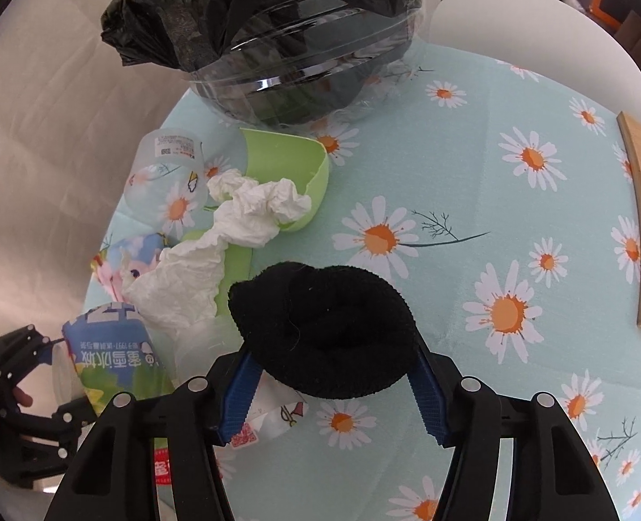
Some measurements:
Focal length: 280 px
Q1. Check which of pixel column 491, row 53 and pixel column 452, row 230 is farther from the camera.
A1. It's pixel column 491, row 53.

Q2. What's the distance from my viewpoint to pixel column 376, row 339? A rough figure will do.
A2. It's 95 mm away.

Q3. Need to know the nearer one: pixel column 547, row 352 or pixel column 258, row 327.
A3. Pixel column 258, row 327 is nearer the lens.

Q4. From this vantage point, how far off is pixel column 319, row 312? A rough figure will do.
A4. Depth: 101 mm.

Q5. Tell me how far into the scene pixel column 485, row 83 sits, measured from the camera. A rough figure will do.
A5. The depth is 199 mm.

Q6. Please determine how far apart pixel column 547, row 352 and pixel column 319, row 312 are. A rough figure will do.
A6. Straight line: 165 mm.

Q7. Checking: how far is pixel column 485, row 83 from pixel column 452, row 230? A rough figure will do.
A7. About 177 mm.

